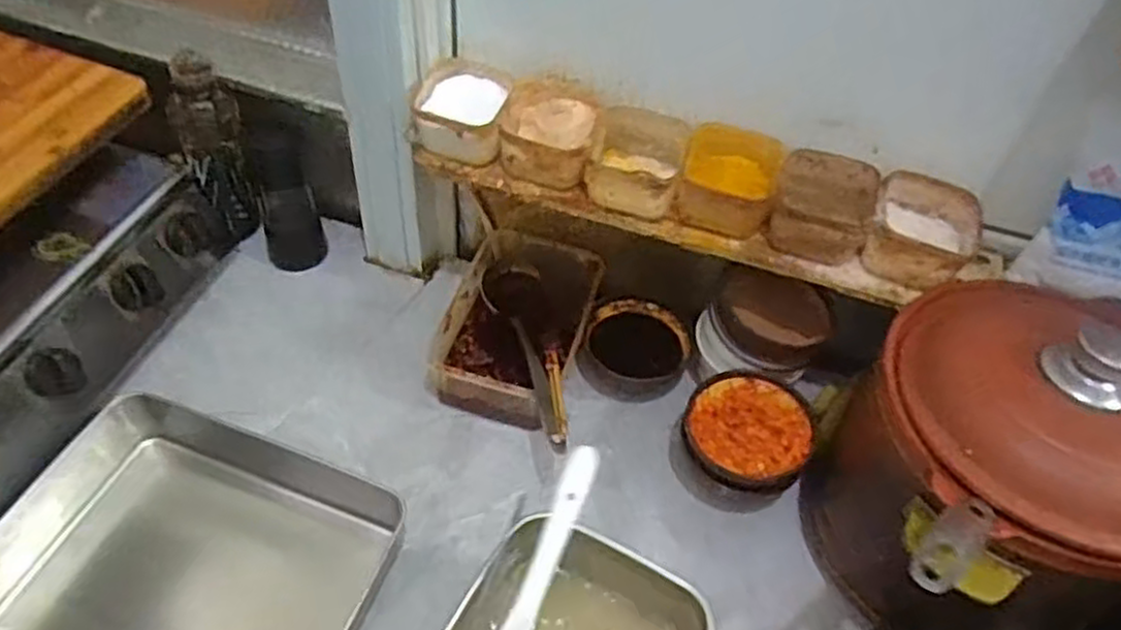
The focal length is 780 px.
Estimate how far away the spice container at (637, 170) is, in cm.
68.8
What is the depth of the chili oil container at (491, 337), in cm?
80.7
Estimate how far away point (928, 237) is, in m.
0.62
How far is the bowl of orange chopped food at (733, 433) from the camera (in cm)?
72.4
